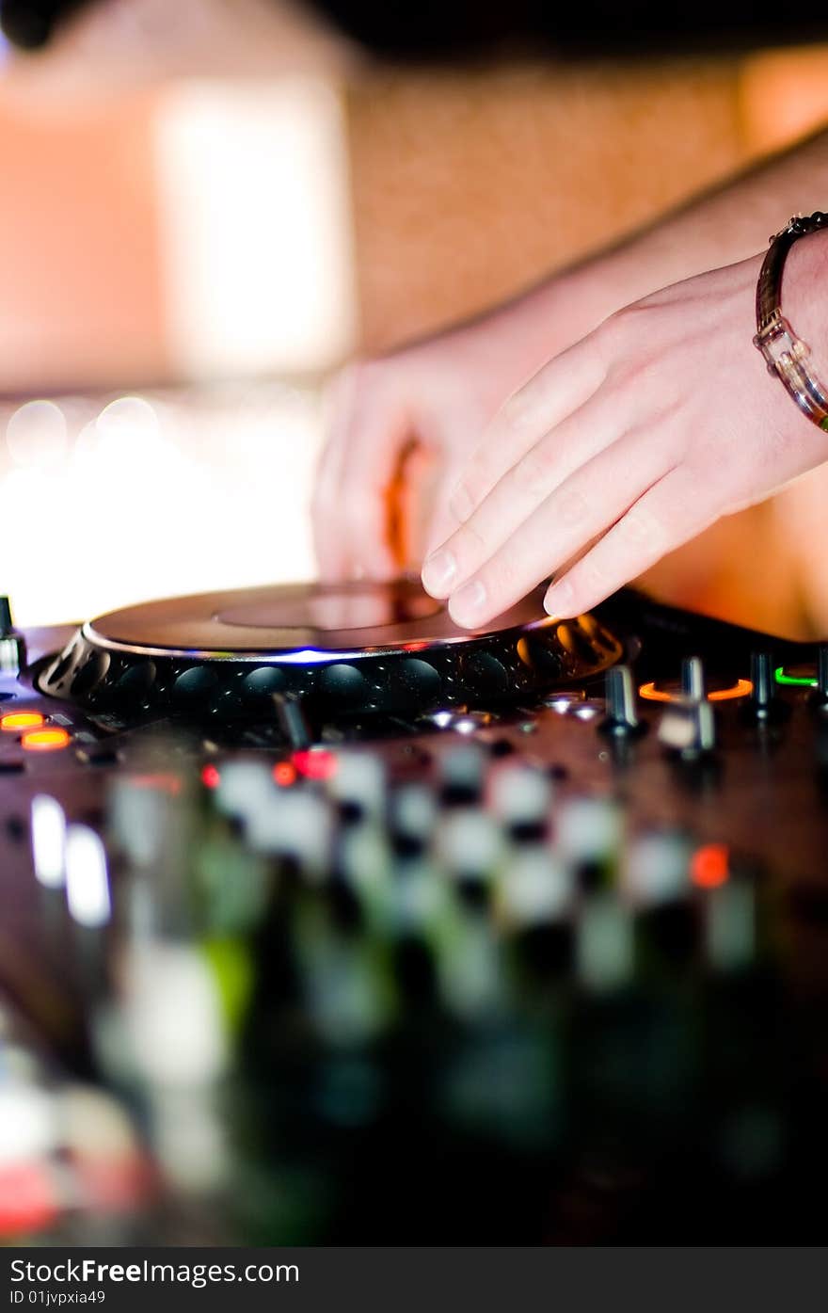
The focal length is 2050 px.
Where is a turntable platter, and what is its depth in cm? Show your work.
Pixel: (316, 654)
Endpoints: (40, 670), (619, 647)
Size in the image = √((619 - 40)² + (670 - 647)²) = 579 px
True size ≈ 20.3 cm
Depth = focal length × true size / size in the image = 2050 × 20.3 / 579 = 71.9 cm
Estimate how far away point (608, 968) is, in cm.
49.4
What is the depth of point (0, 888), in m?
0.543
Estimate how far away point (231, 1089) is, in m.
0.463
